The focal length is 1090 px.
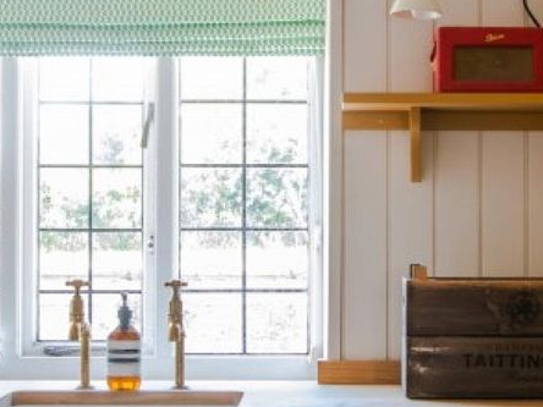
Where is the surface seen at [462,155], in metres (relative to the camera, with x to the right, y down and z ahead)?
(0.47, -0.12, 2.64)

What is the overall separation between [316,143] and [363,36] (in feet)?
1.16

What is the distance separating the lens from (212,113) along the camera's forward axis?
293cm

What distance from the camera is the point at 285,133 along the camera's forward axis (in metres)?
2.91

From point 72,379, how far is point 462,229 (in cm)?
110

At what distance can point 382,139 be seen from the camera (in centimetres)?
267

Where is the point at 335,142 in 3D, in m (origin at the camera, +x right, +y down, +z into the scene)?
(0.16, -0.15, 2.68)

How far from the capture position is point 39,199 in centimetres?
297

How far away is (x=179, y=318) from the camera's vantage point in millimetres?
2656

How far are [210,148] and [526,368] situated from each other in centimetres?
106

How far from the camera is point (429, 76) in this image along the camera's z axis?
2644mm

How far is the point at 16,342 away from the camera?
295cm

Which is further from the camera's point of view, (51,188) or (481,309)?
(51,188)

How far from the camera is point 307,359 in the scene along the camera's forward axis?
2856 millimetres

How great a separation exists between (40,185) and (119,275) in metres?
0.32

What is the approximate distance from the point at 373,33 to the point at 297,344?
2.76 ft

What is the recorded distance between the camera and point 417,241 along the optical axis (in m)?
2.65

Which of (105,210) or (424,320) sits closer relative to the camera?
(424,320)

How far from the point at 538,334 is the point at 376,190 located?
56 centimetres

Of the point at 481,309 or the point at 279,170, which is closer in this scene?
the point at 481,309

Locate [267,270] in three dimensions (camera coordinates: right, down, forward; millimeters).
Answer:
(-9, 179, 2906)
